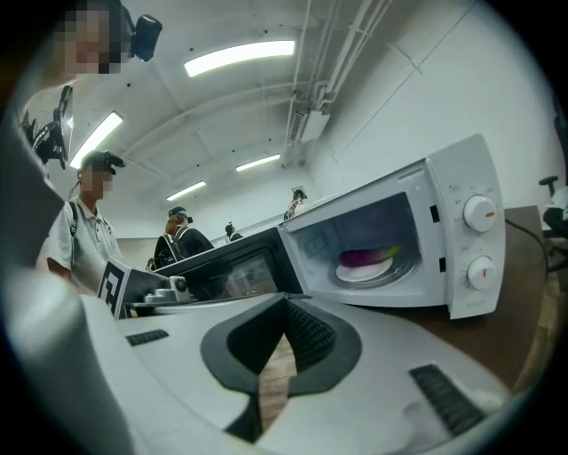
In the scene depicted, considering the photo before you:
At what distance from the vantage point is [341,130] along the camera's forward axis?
244.3 centimetres

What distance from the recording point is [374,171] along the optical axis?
7.052 ft

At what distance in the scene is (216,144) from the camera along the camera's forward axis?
9.340ft

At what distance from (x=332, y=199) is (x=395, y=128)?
2362 millimetres

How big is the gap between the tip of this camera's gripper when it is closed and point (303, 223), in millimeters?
206

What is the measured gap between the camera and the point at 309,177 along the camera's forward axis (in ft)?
15.778

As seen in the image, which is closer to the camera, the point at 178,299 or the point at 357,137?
the point at 178,299

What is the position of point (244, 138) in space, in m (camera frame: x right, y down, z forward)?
(-1.033, -2.218, 3.007)

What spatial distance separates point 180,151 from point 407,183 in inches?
154.86

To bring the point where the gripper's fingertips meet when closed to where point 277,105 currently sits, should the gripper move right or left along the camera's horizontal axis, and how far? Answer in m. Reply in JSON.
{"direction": "left", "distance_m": 0.160}

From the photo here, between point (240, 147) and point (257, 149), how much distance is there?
511 mm

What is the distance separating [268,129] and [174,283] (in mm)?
3816

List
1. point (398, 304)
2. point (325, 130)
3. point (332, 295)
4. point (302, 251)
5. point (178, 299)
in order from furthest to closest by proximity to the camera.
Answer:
1. point (325, 130)
2. point (302, 251)
3. point (332, 295)
4. point (398, 304)
5. point (178, 299)

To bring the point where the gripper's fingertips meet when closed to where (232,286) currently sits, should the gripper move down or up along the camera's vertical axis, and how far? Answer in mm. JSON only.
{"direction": "down", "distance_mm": 93}

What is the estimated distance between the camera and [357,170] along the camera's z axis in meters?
2.586

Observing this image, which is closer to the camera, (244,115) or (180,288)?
(180,288)

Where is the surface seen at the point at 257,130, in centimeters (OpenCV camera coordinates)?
(-67.7, -236.4, 290.9)

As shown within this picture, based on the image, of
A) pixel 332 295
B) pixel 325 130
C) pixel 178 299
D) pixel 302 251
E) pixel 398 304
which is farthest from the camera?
pixel 325 130

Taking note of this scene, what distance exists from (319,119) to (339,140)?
65.5cm

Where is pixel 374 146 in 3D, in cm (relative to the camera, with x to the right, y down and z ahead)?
(157.0, -139.2, 191.5)

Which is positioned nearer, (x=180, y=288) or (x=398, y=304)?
(x=180, y=288)

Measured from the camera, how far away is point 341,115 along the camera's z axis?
221.6 centimetres

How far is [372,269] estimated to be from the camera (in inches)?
10.98

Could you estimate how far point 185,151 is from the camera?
2.562 m

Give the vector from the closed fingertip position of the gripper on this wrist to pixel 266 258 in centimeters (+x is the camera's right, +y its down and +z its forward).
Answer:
(-4.0, 3.1, 22.7)

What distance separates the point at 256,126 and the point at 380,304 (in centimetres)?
370.9

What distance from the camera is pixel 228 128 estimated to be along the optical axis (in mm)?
2527
